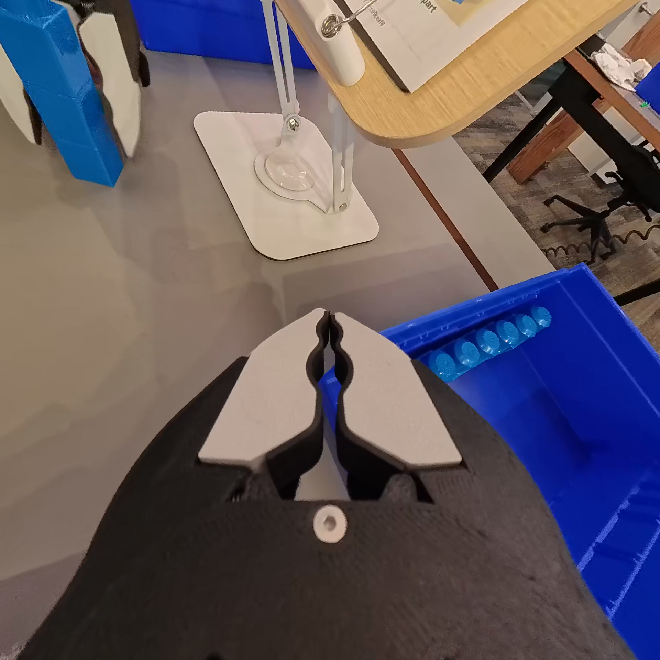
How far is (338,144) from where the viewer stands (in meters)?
0.241

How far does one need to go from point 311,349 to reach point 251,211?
25.6 centimetres

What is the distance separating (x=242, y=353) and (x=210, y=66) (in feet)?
1.377

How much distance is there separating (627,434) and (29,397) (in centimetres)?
52.1

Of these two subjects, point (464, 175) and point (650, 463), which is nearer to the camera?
point (650, 463)

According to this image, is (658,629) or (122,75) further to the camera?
(122,75)

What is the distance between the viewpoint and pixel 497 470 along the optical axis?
63 mm

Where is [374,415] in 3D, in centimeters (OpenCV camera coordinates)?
(1.2, 2.3, 7.6)

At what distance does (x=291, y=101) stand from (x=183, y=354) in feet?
1.059

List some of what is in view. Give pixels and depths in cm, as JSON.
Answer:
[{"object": "wooden board", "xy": [446, 89], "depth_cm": 14.1}, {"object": "blue bin", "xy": [464, 314], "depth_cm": 21.7}]

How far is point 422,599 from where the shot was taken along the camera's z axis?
1.65 inches

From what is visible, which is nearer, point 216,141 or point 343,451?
point 343,451

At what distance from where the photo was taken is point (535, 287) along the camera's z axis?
26.1cm

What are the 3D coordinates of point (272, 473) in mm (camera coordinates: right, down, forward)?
(-14, 35, 67)

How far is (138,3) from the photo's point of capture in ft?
1.037

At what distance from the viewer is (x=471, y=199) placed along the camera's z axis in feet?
1.516

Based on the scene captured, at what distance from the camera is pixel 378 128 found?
15.5cm

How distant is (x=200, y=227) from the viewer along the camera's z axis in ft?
0.910
